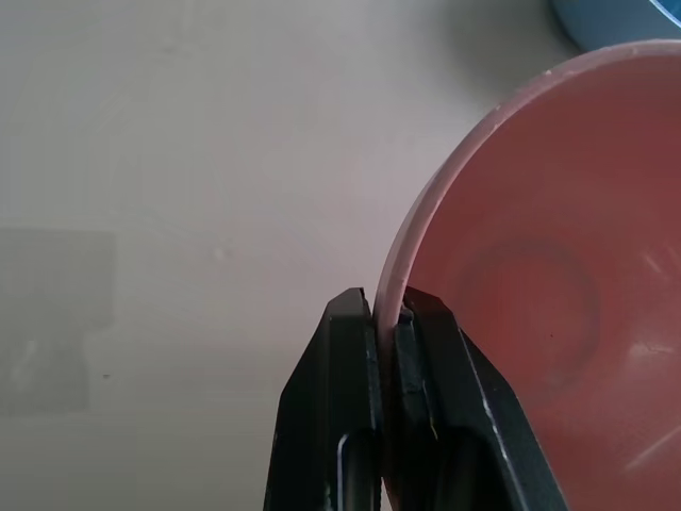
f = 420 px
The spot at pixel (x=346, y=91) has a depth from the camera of 20.0 centimeters.
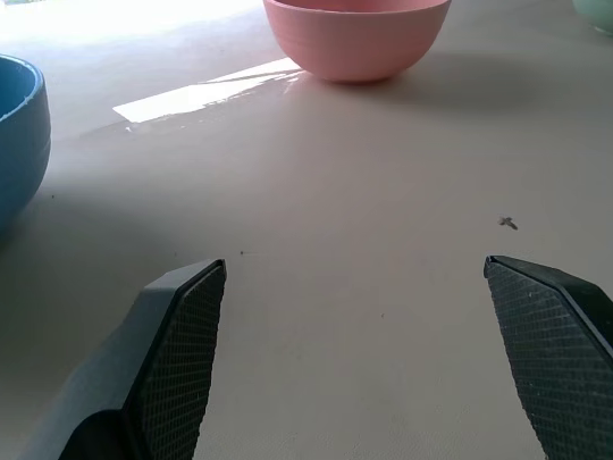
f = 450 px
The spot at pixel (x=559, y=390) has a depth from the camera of 7.3 centimeters.
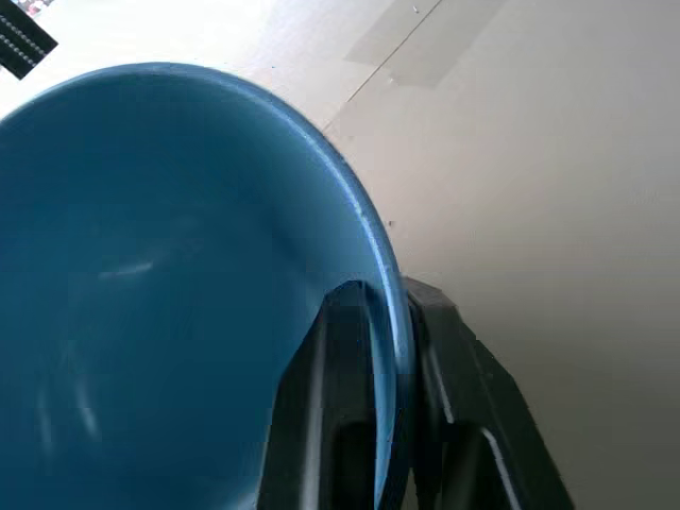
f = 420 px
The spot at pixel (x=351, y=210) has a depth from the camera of 7.6 centimeters.
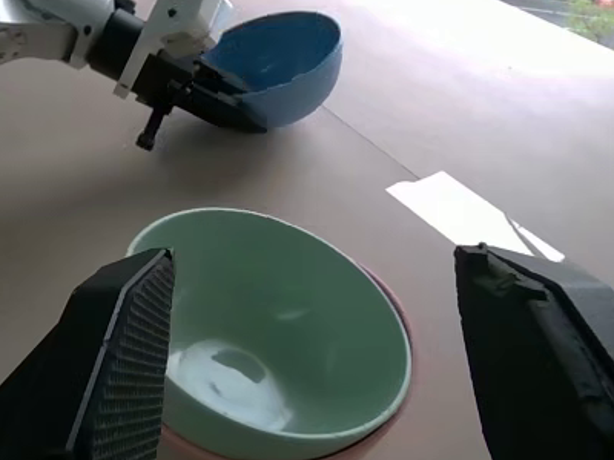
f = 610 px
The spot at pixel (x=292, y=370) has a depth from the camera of 30.1 centimeters.
